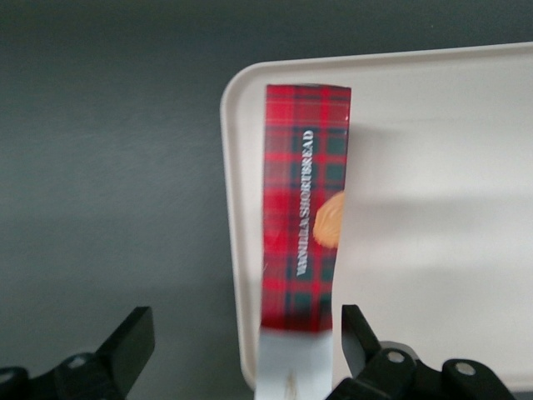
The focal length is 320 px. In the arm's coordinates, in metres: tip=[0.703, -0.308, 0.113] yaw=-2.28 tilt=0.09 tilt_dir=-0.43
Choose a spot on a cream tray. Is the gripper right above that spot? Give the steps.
Cream tray: pixel (433, 167)
Where the gripper would land: (256, 259)
Gap right in the picture ≈ 0.142 m
Gap up in the picture ≈ 0.073 m
Picture right, in the arm's axes = (cos(yaw), sin(yaw)) = (cos(-2.28), sin(-2.28)) = (-0.651, -0.759)
Picture up, in the arm's axes = (-sin(yaw), cos(yaw)) = (0.759, -0.651)
Move = gap right · picture right + gap up · picture up = 0.142 · (-0.651, -0.759) + 0.073 · (0.759, -0.651) = (-0.037, -0.155) m
New position = tip + move = (0.703, -0.308) + (-0.037, -0.155) = (0.666, -0.463) m
Distance to move = √((-0.037)² + (-0.155)²) = 0.159 m
Lined up (within 0.02 m)? 0.159 ≥ 0.02, so no
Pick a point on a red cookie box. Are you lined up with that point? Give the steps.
Red cookie box: pixel (303, 208)
Where the gripper would land: (256, 259)
Gap right in the picture ≈ 0.029 m
Gap up in the picture ≈ 0.050 m
Picture right, in the arm's axes = (cos(yaw), sin(yaw)) = (cos(-2.28), sin(-2.28)) = (-0.651, -0.759)
Picture up, in the arm's axes = (-sin(yaw), cos(yaw)) = (0.759, -0.651)
Move = gap right · picture right + gap up · picture up = 0.029 · (-0.651, -0.759) + 0.050 · (0.759, -0.651) = (0.019, -0.055) m
New position = tip + move = (0.703, -0.308) + (0.019, -0.055) = (0.722, -0.363) m
Distance to move = √(0.019² + (-0.055)²) = 0.058 m
Lined up (within 0.02 m)? 0.058 ≥ 0.02, so no
